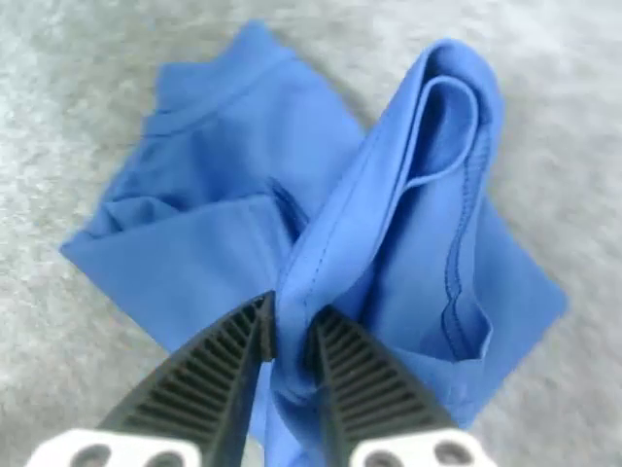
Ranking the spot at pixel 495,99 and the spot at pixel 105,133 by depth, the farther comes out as the spot at pixel 105,133.
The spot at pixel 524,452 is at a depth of 20.9cm.
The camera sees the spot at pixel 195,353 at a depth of 10.0cm.
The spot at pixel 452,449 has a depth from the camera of 7.4cm.
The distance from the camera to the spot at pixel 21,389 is 19.4cm.
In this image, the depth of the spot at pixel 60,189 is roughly 18.9cm.
